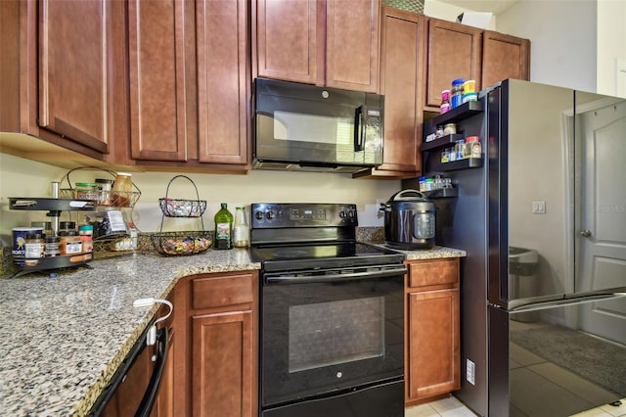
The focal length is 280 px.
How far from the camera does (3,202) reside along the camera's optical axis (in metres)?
1.08

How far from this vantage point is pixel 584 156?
145 centimetres

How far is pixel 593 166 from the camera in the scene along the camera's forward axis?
4.79 ft

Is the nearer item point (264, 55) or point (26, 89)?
point (26, 89)

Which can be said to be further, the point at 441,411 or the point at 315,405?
the point at 441,411

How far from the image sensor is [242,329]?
126 cm

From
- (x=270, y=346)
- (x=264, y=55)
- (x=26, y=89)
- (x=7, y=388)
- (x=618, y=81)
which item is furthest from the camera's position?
(x=618, y=81)

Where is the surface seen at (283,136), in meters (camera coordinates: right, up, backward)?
(-0.16, 0.39, -1.50)

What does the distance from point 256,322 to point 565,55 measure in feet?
8.70

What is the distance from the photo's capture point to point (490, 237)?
1.45 m

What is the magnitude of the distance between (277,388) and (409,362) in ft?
2.45

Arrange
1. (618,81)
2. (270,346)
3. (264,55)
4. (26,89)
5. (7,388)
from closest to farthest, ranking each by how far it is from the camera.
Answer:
(7,388), (26,89), (270,346), (264,55), (618,81)

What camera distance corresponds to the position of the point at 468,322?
5.24 ft

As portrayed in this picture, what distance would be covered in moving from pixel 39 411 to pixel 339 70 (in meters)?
1.75

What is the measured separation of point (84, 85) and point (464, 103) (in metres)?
1.78

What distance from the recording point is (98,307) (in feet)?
2.37

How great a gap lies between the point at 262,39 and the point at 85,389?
64.4 inches

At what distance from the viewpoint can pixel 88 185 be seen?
1358 millimetres

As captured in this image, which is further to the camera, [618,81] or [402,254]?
[618,81]

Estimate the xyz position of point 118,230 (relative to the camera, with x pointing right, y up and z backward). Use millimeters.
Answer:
(-997, -113, -1430)

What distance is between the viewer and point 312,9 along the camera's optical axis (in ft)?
5.22

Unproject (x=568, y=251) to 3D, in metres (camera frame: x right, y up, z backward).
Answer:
(1.33, -0.22, -1.45)

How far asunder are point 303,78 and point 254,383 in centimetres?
158
